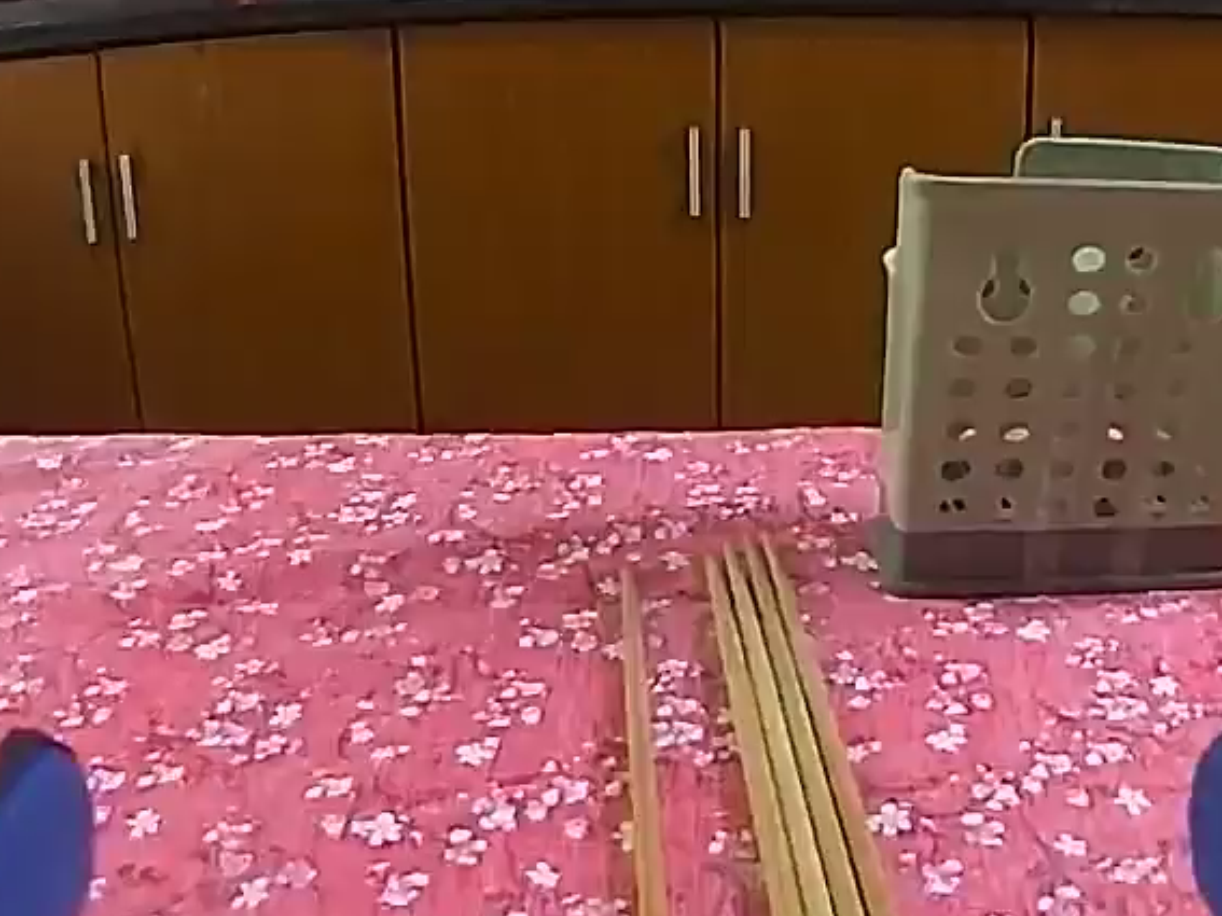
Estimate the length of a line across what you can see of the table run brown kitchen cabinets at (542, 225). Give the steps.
True size ≈ 36.3 cm
Edge pixels: (408, 229), (709, 222)
Size in the image = √((709 - 408)² + (229 - 222)²) = 301 px
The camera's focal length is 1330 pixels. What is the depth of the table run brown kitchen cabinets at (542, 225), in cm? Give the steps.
Distance = focal length × true size / size in the image = 1330 × 36.3 / 301 = 160.4 cm
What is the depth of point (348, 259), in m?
1.588
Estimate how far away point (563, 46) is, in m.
1.507
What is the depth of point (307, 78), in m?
1.513
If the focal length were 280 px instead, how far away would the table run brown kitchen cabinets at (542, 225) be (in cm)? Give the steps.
Distance = focal length × true size / size in the image = 280 × 36.3 / 301 = 33.8 cm
